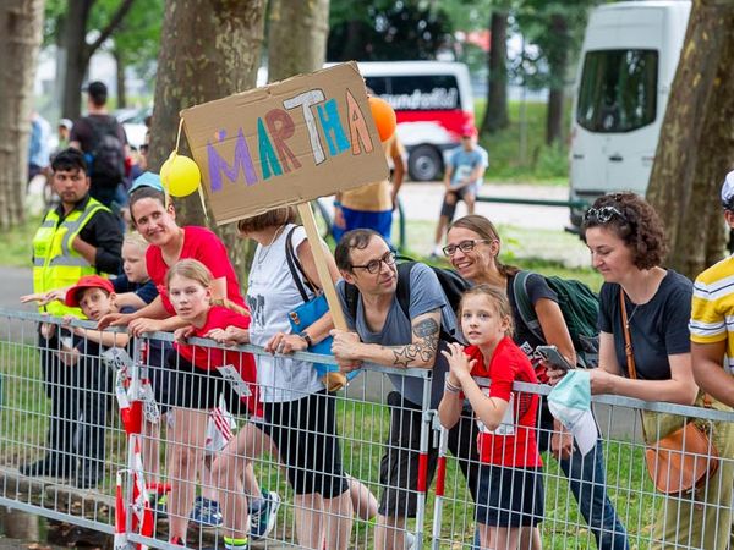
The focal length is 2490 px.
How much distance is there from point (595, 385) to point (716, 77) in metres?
11.4

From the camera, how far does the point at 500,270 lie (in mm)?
9543

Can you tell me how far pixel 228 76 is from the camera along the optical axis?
16.6 metres

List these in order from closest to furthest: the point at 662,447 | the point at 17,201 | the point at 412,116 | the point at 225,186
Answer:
the point at 662,447 → the point at 225,186 → the point at 17,201 → the point at 412,116

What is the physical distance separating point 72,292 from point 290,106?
271 centimetres

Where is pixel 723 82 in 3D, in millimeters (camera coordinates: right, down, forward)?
(2756, -1489, 19214)

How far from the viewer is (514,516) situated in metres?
8.97

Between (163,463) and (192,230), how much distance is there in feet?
4.98

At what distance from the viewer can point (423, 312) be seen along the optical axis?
9.37 m

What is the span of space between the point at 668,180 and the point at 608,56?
54.9 feet

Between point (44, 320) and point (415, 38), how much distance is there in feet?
214

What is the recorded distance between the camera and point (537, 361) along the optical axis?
945 centimetres

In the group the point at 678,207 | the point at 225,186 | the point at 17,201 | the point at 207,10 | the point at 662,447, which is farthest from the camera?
the point at 17,201

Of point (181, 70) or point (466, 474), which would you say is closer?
point (466, 474)

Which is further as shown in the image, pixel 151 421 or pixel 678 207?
pixel 678 207

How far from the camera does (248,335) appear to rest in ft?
33.6

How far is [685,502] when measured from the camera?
8.55 m

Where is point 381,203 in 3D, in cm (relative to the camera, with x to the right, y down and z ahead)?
(12, -62, 2165)

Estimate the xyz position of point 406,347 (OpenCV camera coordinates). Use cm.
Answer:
(15, 27, 924)

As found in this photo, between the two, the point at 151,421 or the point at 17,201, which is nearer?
the point at 151,421

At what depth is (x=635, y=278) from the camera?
27.6 ft

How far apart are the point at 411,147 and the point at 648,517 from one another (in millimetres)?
52218

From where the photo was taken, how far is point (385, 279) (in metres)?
9.42
